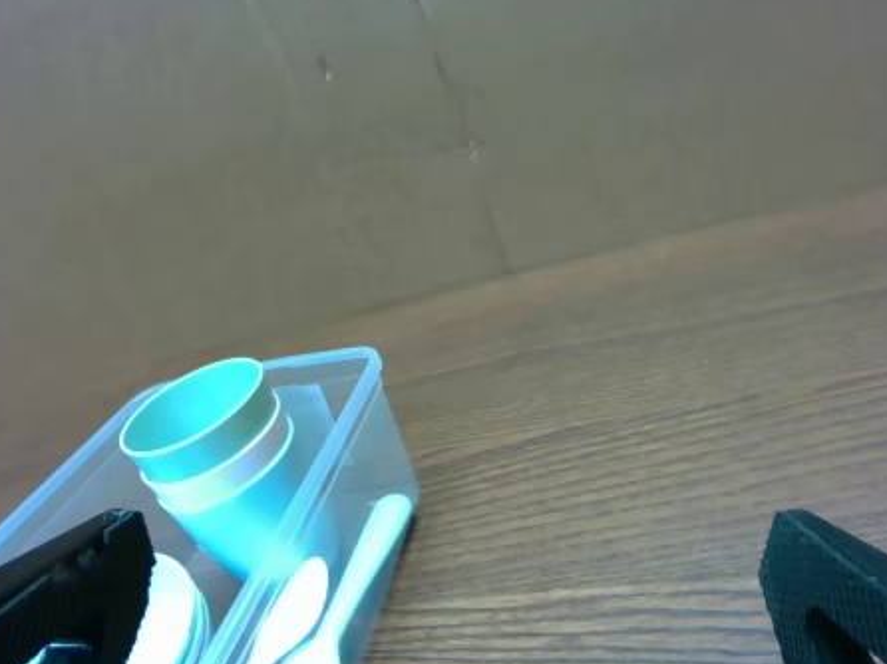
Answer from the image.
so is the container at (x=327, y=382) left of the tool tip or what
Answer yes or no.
yes
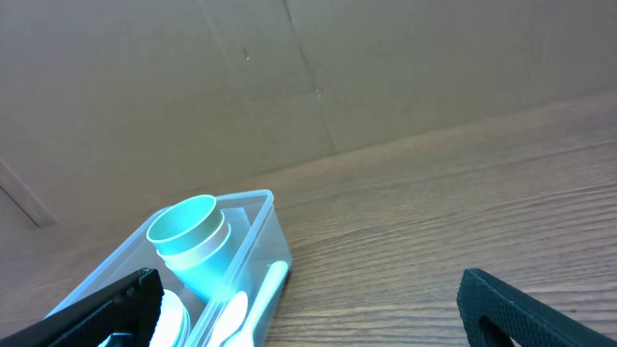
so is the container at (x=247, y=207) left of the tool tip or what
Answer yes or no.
yes
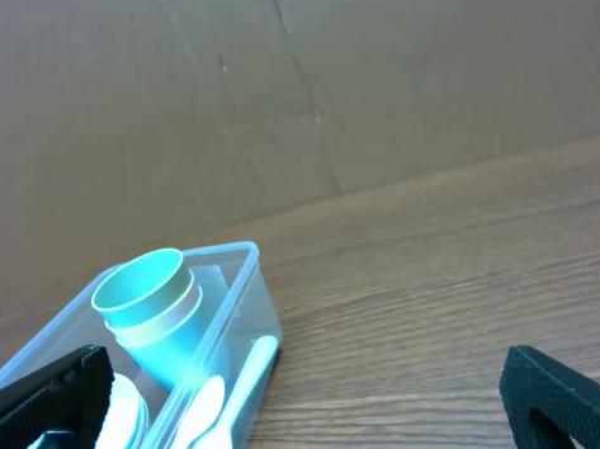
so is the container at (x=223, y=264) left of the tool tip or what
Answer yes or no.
yes
